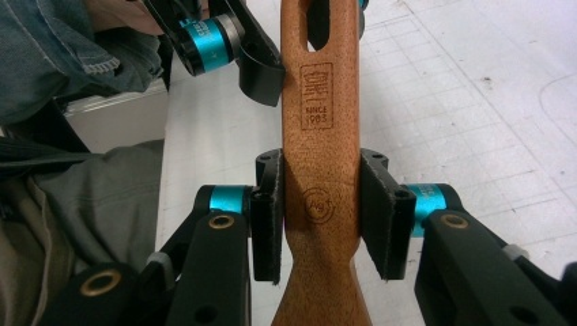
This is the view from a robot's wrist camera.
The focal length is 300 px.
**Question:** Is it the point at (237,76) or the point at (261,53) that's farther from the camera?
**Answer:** The farther one is the point at (237,76).

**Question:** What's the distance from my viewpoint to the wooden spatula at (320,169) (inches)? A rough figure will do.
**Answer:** Approximately 3 inches.

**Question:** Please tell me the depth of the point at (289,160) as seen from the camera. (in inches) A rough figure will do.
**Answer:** About 4 inches from the camera.

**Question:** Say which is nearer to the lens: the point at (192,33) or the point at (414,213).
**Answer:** the point at (414,213)

